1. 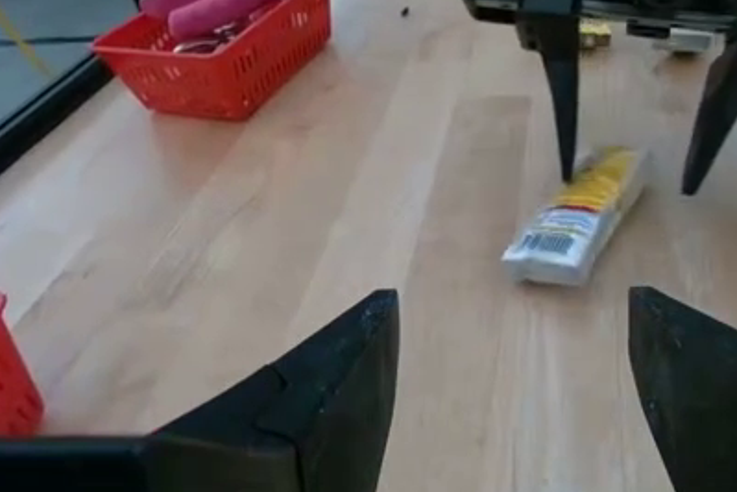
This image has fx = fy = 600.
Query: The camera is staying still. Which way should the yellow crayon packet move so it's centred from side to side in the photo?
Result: left
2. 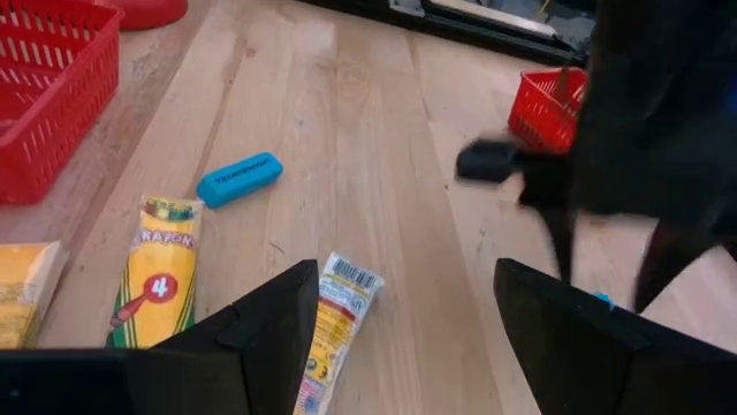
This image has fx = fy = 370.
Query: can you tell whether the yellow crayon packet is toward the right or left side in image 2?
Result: left
